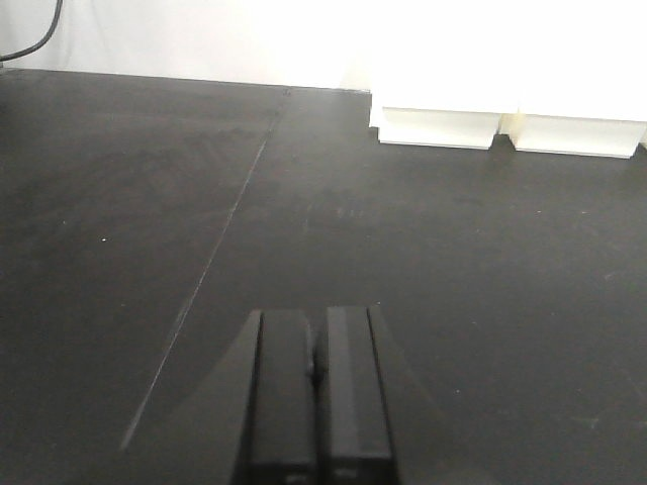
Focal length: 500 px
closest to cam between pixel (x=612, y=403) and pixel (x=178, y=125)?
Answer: pixel (x=612, y=403)
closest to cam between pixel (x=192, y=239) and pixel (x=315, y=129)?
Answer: pixel (x=192, y=239)
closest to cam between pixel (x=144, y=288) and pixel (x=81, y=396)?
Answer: pixel (x=81, y=396)
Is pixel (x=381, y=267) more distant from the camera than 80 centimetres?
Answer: no
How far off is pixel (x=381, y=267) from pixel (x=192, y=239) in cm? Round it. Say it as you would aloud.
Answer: sixteen centimetres
